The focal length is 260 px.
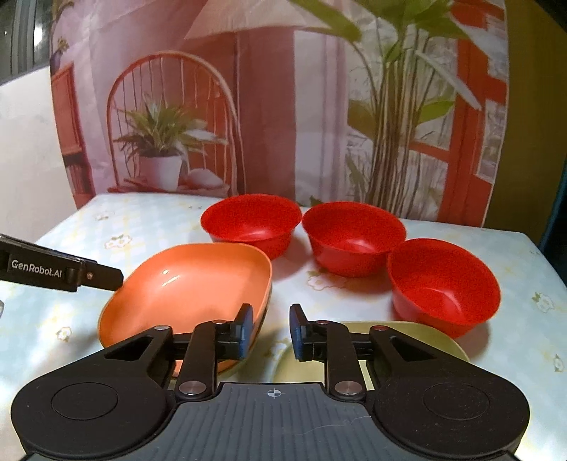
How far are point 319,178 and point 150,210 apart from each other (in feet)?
1.09

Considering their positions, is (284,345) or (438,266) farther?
(438,266)

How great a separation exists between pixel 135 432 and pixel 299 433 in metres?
0.03

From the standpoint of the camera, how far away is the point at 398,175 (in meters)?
0.45

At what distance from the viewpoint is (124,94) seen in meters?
0.52

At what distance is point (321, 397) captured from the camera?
0.05 m

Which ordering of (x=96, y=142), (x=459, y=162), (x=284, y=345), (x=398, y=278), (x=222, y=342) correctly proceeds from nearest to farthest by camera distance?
(x=222, y=342) → (x=284, y=345) → (x=398, y=278) → (x=459, y=162) → (x=96, y=142)

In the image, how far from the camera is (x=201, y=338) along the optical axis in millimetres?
81

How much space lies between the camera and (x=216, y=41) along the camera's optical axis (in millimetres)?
398

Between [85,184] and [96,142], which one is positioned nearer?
[96,142]

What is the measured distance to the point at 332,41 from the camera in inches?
13.73

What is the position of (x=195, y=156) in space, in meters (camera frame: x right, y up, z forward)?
(-0.183, 0.210, 0.561)

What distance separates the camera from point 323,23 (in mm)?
332

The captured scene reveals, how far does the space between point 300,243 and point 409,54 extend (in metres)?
0.38

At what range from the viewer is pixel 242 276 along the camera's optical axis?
230mm

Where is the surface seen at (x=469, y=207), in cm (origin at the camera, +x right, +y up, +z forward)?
(38.7, 8.0, 41.7)

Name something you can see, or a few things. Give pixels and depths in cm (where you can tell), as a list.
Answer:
- olive plate [418, 337]
- red bowls [250, 220]: 36.3 cm

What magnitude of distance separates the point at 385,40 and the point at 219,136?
0.39m
